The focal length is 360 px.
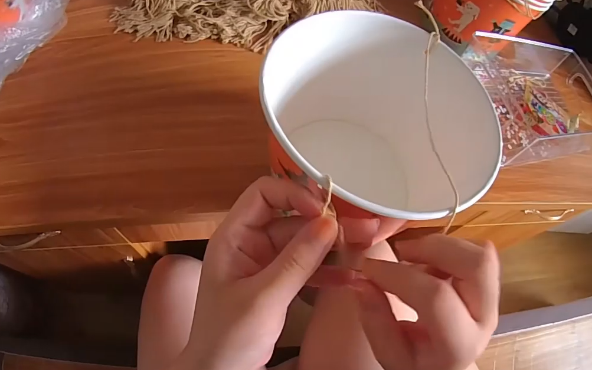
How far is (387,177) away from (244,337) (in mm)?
222

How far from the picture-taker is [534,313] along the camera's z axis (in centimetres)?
70.7

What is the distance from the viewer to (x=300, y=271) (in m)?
0.18

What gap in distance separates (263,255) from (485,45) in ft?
1.39

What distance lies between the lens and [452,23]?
42.2 centimetres

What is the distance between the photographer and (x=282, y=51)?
0.22m

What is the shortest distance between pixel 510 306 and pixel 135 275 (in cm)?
140.8

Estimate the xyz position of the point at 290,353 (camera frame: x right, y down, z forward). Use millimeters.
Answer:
(-9, 271, 541)

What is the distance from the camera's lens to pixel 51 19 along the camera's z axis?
1.190ft

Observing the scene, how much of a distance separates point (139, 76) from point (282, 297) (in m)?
0.30

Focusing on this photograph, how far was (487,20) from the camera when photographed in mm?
384

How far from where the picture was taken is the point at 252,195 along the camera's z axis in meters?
0.20

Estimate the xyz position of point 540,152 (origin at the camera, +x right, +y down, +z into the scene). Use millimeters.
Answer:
(326, -55, 404)

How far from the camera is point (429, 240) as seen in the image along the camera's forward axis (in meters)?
0.17

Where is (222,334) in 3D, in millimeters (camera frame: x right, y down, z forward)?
(-40, 80, 181)

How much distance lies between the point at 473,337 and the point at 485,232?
1.840ft

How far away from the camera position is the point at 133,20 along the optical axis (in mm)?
391
